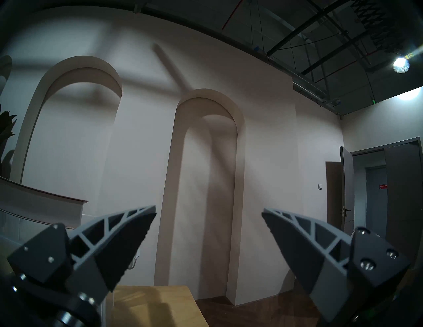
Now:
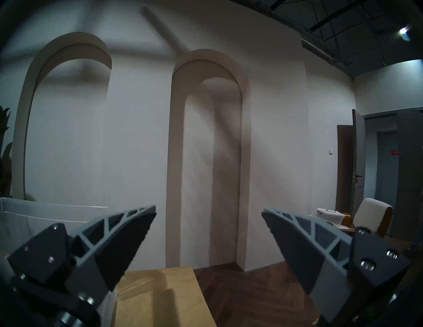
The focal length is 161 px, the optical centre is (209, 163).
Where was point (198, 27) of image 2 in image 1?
[202, 68]
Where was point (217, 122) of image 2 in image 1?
[213, 153]
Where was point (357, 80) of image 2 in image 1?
[346, 119]
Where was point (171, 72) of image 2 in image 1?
[175, 106]
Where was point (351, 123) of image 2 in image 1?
[339, 160]
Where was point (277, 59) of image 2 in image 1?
[270, 101]
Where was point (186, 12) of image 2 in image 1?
[193, 54]
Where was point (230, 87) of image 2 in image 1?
[226, 123]
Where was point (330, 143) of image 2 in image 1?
[319, 178]
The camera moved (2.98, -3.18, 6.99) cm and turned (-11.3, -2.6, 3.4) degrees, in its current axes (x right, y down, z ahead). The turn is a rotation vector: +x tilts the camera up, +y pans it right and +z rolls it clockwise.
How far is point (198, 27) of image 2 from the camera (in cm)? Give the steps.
Same point in image 1: (202, 68)
Lens distortion: too large to triangulate
Depth by eye ≈ 138.7 cm
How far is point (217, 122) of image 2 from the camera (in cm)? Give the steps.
Same point in image 1: (213, 153)
Lens distortion: small
Without the rotation = (213, 153) rotated by (11.3, 2.6, -3.4) degrees = (219, 120)
Shift in x = 219 − 217 = 2 px, too small to triangulate
Depth by eye ≈ 165.6 cm
